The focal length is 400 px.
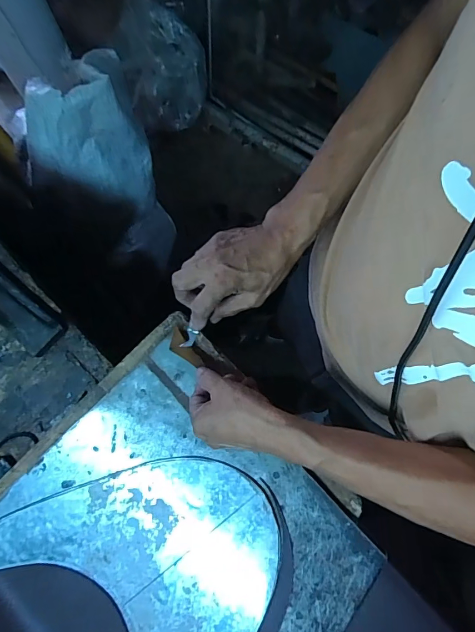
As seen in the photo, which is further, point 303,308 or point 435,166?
point 303,308

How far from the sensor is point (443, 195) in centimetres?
23.0

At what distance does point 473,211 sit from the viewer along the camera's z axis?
0.696ft

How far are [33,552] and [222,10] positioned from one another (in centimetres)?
157.3

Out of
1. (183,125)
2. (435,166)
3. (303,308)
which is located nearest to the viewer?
(435,166)

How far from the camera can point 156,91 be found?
1330 mm

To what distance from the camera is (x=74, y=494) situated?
1.483ft

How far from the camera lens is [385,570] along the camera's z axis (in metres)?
0.410

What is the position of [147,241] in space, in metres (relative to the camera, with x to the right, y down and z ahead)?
(-0.266, -0.218, 1.206)

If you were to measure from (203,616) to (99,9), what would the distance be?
1717mm

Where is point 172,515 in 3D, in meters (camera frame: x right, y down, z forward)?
(-0.074, 0.227, 0.438)

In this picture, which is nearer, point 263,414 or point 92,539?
point 263,414

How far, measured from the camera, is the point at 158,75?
133.1 cm

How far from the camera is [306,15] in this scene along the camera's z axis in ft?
4.432

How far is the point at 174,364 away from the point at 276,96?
4.421ft

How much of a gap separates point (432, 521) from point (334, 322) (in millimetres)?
187

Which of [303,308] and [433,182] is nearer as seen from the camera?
[433,182]

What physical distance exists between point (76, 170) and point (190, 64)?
627mm

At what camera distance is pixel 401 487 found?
11.84 inches

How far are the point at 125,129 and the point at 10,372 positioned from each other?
0.707 metres

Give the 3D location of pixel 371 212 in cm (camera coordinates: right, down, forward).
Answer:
(10.9, -8.4, 33.3)

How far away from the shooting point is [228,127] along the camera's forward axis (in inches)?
60.66

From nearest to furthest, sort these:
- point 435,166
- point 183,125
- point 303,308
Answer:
point 435,166 → point 303,308 → point 183,125
